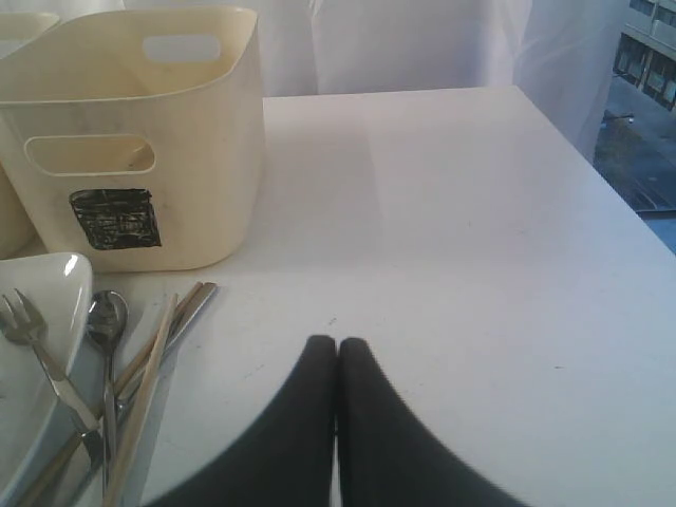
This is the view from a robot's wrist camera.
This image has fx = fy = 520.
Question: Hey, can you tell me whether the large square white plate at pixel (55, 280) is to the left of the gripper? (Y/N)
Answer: Y.

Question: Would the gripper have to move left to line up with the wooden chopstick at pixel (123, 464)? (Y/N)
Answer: Y.

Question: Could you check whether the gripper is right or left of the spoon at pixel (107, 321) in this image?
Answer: Right.

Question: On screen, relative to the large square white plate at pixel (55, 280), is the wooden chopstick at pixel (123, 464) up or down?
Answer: Down.

